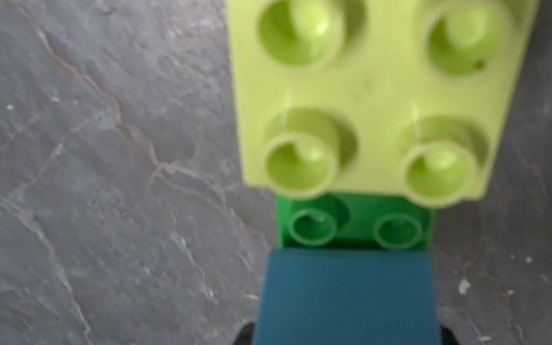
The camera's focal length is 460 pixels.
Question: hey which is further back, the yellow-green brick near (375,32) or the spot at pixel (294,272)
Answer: The spot at pixel (294,272)

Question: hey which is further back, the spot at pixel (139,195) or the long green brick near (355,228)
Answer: The spot at pixel (139,195)

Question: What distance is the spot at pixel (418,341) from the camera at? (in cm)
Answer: ~8.2 centimeters

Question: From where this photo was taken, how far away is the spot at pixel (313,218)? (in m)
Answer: ~0.093 meters

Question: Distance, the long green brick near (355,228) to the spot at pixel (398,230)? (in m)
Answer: ~0.009 meters

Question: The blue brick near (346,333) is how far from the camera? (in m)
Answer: ~0.085 meters

